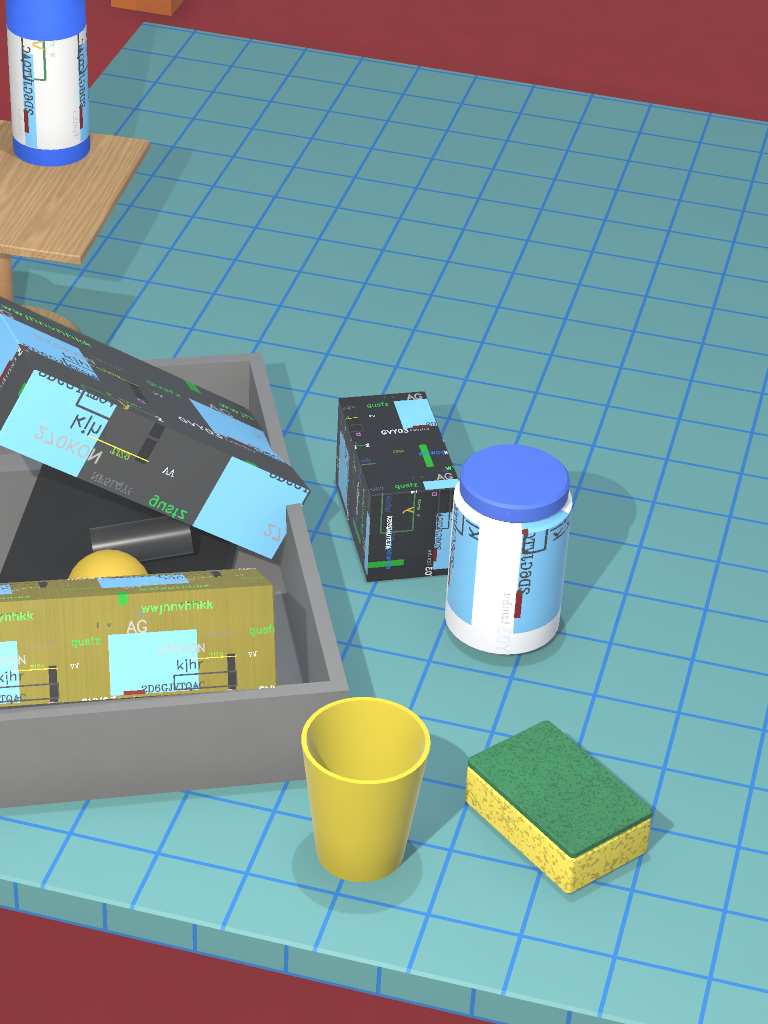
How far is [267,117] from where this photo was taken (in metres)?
2.354

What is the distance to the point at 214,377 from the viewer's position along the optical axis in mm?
1879

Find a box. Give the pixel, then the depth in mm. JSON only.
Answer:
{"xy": [395, 485], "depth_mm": 1746}

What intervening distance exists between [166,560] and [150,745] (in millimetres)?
210

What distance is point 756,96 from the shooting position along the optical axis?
3755 mm

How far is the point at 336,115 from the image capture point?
7.753ft

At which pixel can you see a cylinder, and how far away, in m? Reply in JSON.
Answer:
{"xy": [145, 538], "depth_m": 1.719}

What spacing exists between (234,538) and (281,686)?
184 millimetres

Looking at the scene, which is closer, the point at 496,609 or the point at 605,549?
the point at 496,609

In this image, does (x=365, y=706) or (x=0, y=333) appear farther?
(x=0, y=333)

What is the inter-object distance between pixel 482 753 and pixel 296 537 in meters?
0.219

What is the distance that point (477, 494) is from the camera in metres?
1.653

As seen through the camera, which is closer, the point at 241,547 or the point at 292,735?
the point at 292,735

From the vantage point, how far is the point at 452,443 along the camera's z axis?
1930mm

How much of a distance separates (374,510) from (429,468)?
54 millimetres

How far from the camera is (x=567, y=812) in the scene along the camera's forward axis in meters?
1.544

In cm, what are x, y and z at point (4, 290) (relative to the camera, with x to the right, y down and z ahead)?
(-30.4, -17.7, 195.7)

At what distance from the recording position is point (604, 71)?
12.469 feet

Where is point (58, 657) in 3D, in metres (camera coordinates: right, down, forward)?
(-0.205, 0.092, 1.541)
